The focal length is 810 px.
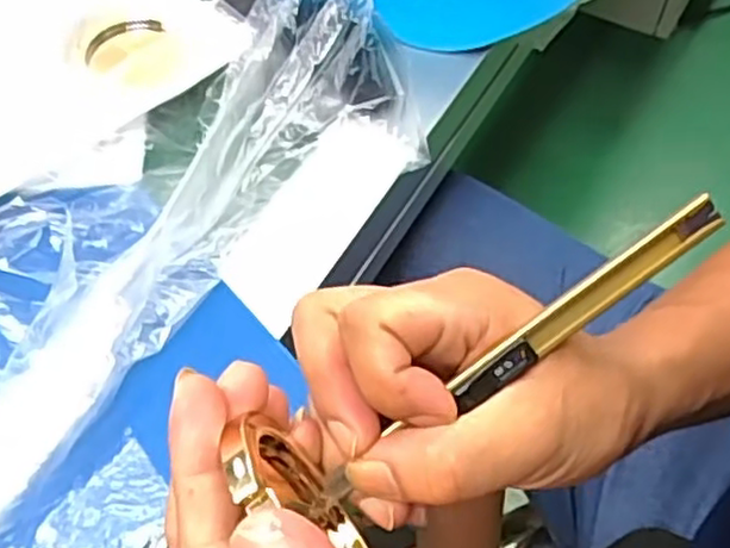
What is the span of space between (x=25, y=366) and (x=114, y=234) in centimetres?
7.4

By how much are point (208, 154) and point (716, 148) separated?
121.5 centimetres

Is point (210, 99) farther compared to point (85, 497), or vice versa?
point (210, 99)

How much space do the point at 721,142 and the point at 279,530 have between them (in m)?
1.374

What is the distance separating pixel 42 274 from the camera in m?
0.372

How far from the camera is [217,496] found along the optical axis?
0.657 feet

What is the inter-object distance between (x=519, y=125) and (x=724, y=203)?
355 millimetres

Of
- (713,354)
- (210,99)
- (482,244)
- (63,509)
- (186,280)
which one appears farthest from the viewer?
(482,244)

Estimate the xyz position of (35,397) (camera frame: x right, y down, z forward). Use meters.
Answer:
(-0.144, 0.054, 0.349)

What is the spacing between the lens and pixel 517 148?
53.31 inches

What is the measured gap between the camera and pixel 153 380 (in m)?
0.353

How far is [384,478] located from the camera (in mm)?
235

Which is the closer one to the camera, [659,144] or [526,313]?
[526,313]

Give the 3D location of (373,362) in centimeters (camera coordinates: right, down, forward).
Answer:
(0.2, 2.5, 22.9)

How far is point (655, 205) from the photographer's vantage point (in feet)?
4.374

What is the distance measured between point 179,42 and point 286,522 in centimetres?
36.6

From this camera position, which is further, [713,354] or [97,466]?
[97,466]

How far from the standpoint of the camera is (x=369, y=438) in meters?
0.237

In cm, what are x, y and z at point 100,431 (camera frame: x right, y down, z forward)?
(-11.1, 6.7, 33.8)

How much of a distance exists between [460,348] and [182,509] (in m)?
0.094

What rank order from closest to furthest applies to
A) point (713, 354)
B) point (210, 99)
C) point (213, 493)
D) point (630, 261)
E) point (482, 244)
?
1. point (213, 493)
2. point (630, 261)
3. point (713, 354)
4. point (210, 99)
5. point (482, 244)

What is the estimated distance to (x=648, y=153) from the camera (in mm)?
1366

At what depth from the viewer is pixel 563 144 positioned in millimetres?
1365
